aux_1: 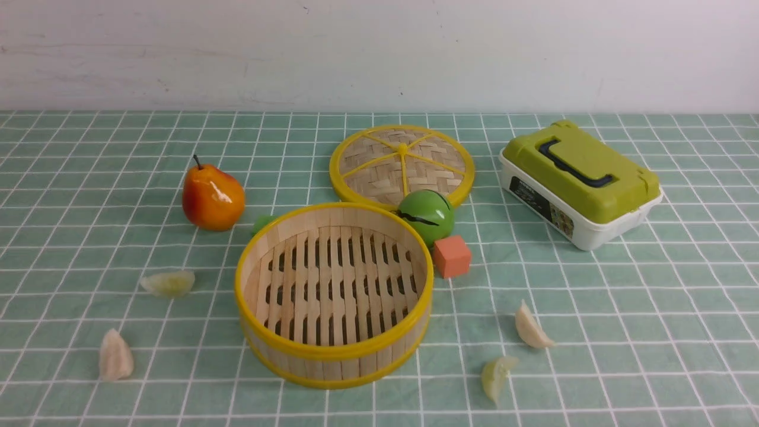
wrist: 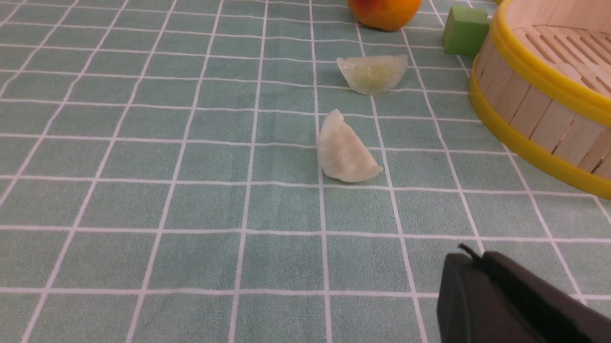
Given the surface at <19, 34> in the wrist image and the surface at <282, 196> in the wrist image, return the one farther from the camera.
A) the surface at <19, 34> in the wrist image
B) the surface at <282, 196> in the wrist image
A
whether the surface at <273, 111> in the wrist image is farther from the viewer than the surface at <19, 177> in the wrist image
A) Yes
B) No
A
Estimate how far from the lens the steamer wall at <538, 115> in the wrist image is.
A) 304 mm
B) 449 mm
A
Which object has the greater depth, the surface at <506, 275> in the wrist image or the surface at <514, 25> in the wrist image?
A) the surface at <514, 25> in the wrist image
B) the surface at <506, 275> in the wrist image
A
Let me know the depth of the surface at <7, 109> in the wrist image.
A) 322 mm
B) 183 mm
A
